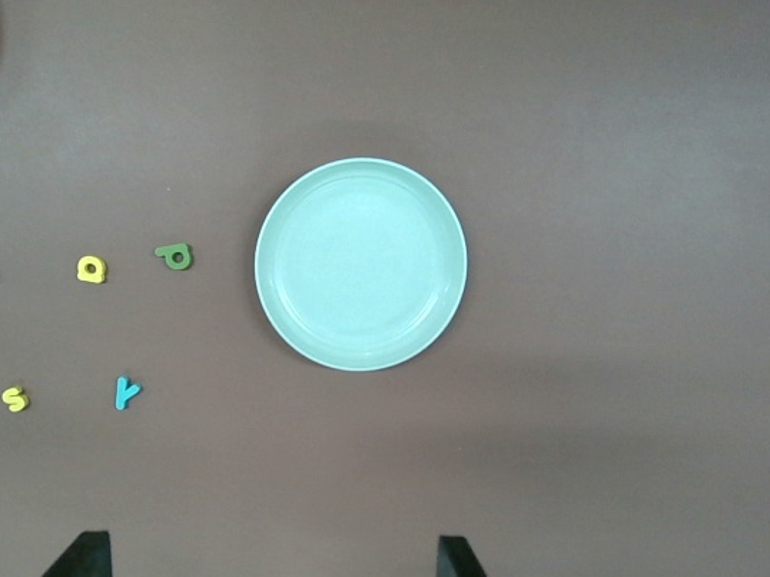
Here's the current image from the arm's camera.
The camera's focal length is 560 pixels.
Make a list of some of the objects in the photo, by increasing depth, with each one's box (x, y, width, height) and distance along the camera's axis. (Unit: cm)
1. turquoise plate: [255, 159, 212, 212], 53.9 cm
2. yellow letter: [77, 256, 30, 27], 54.7 cm
3. blue letter: [116, 377, 26, 34], 57.0 cm
4. yellow letter: [1, 385, 29, 27], 57.1 cm

